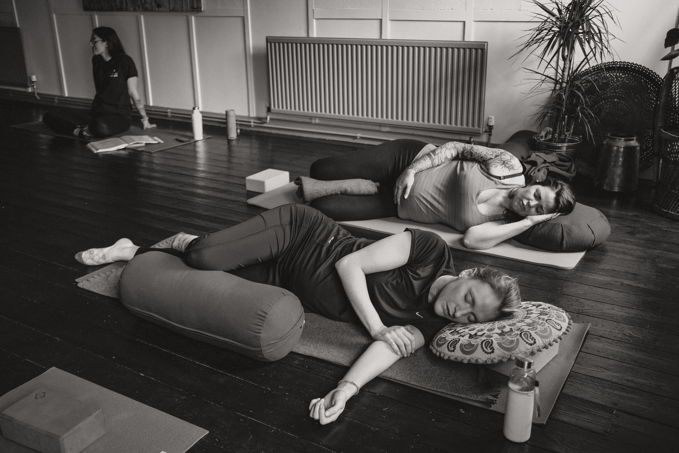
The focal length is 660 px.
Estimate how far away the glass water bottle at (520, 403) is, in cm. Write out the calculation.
Edge pixels: (526, 354), (514, 441)
Real size ≈ 22.0 cm
Size in pixels = sqrt((526 - 514)^2 + (441 - 354)^2) = 88 px
Distance = focal length * real size / size in pixels = 660 * 22.0 / 88 = 165.0 cm
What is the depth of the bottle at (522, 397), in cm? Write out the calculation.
Edge pixels: (526, 354), (514, 441)
Real size ≈ 22.0 cm
Size in pixels = sqrt((526 - 514)^2 + (441 - 354)^2) = 88 px
Distance = focal length * real size / size in pixels = 660 * 22.0 / 88 = 165.0 cm
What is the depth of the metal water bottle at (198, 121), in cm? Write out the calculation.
Edge pixels: (195, 106), (198, 140)
Real size ≈ 25.4 cm
Size in pixels = sqrt((198 - 195)^2 + (140 - 106)^2) = 34 px
Distance = focal length * real size / size in pixels = 660 * 25.4 / 34 = 493.1 cm
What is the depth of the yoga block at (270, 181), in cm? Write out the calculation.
Edge pixels: (246, 188), (288, 172)
Real size ≈ 26.2 cm
Size in pixels = sqrt((288 - 246)^2 + (188 - 172)^2) = 45 px
Distance = focal length * real size / size in pixels = 660 * 26.2 / 45 = 384.3 cm
